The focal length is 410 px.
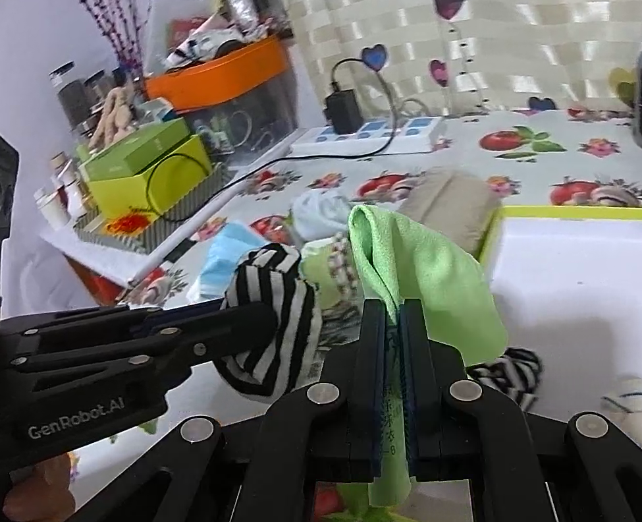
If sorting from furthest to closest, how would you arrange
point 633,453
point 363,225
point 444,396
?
point 363,225
point 444,396
point 633,453

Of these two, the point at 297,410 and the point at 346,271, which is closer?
the point at 297,410

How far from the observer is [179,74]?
657 mm

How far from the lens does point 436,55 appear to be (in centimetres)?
57.3

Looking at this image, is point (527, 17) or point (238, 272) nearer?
point (238, 272)

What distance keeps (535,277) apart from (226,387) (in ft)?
0.909

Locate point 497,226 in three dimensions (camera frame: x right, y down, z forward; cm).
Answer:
(15.4, -2.8, 33.0)

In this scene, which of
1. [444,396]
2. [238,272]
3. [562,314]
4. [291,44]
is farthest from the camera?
[291,44]

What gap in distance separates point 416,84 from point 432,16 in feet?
0.437

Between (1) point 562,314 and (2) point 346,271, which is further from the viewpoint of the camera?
(2) point 346,271

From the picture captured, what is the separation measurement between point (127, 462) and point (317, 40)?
711 mm

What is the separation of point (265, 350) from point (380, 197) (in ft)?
1.184

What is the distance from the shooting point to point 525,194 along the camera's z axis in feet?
1.299

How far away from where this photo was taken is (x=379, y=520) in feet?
0.680

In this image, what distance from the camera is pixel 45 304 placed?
1042 millimetres

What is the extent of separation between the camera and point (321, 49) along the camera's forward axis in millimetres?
684

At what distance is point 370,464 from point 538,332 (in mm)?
243

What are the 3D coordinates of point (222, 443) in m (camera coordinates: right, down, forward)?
(-0.021, 0.037, 0.074)

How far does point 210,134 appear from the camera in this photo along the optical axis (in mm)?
755

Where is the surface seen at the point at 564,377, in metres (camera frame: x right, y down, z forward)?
(0.158, 0.084, 0.228)

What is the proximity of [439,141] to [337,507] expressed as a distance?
0.511 meters

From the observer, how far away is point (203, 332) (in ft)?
0.497

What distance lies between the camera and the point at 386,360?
0.102 metres
